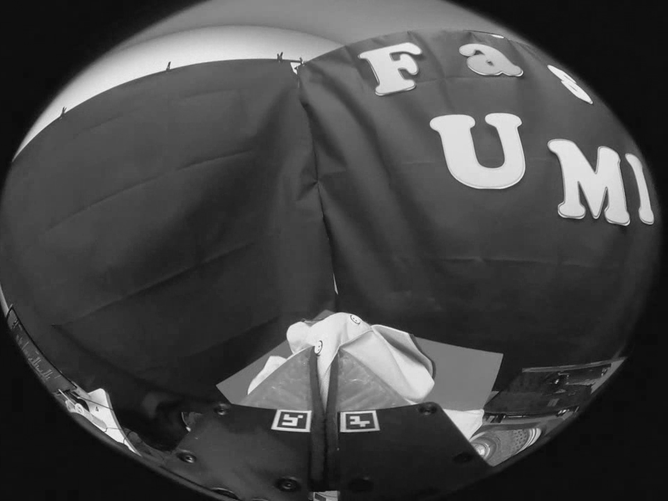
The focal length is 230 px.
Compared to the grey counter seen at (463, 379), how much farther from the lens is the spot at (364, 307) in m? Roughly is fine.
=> 0.77 m
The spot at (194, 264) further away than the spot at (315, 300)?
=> no
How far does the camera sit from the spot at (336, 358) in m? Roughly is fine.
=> 0.12 m
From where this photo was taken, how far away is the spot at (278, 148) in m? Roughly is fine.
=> 0.76 m
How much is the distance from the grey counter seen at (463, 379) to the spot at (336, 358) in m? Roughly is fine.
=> 0.26 m
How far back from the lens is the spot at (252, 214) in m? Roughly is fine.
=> 0.74 m
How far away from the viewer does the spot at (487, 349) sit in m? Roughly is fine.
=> 0.72 m
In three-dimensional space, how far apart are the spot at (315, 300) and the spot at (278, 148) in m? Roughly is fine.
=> 0.71 m
